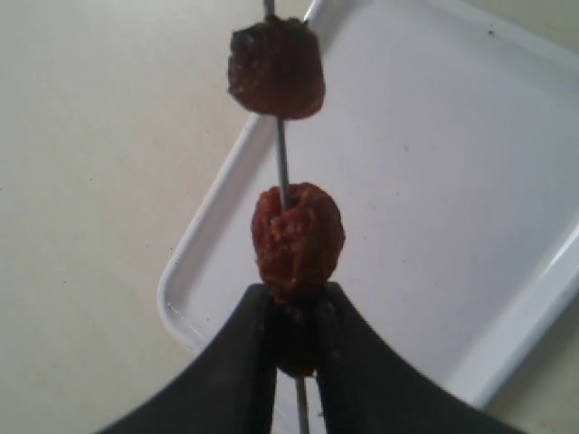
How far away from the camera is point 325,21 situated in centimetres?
26.1

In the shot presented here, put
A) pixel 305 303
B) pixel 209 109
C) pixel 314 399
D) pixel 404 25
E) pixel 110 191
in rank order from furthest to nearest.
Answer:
1. pixel 110 191
2. pixel 209 109
3. pixel 314 399
4. pixel 404 25
5. pixel 305 303

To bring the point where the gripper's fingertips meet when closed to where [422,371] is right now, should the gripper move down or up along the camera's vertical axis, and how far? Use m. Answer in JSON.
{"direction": "down", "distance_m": 0.062}

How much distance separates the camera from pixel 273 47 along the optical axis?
0.319ft

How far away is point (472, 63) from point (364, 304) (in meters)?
0.14

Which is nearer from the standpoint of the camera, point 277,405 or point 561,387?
point 561,387

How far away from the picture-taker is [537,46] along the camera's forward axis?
0.22 meters

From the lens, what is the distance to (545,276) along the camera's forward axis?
219mm

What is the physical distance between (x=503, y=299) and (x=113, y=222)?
260 millimetres

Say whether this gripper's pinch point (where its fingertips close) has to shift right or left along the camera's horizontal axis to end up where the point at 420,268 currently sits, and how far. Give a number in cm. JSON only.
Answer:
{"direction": "right", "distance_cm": 7.0}

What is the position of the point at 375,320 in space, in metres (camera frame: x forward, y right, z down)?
(0.252, 0.049, 0.070)

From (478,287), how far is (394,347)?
0.06m

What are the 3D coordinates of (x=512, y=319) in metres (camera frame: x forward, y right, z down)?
(0.224, 0.112, 0.061)

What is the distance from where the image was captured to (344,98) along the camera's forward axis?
25.9 cm

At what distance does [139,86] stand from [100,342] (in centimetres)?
19.0

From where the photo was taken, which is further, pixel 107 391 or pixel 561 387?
pixel 107 391

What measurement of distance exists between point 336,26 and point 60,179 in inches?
9.44

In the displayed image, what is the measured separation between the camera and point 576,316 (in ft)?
0.71

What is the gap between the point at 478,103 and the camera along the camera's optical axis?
0.23 metres

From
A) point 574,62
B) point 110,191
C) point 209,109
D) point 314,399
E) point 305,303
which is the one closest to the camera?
point 305,303

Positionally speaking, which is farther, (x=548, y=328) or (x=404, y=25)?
(x=404, y=25)

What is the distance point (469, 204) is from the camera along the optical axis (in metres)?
0.23

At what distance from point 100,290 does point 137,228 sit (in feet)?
0.19

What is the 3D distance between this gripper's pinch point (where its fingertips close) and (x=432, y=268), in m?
0.14

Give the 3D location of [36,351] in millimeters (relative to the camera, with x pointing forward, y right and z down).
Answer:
(361, -202, 124)

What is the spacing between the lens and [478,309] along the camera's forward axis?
232mm

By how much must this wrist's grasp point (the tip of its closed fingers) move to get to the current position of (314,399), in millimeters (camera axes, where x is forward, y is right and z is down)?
(146, 14, 88)
